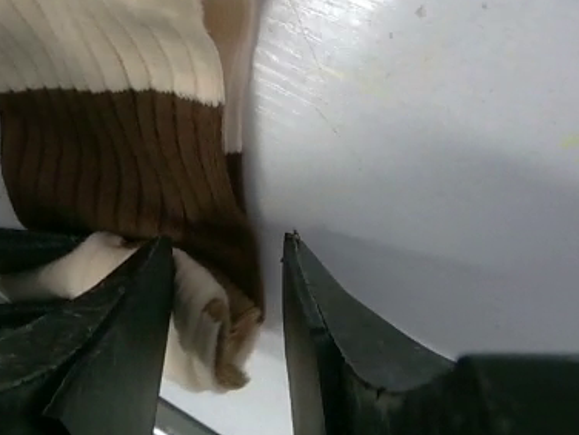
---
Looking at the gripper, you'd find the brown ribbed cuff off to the left in this shot.
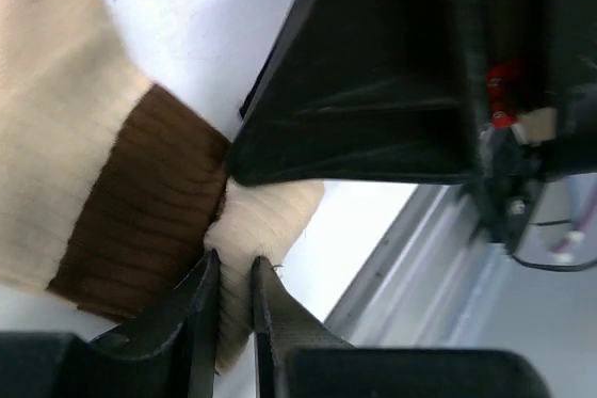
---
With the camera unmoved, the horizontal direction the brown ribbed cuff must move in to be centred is right.
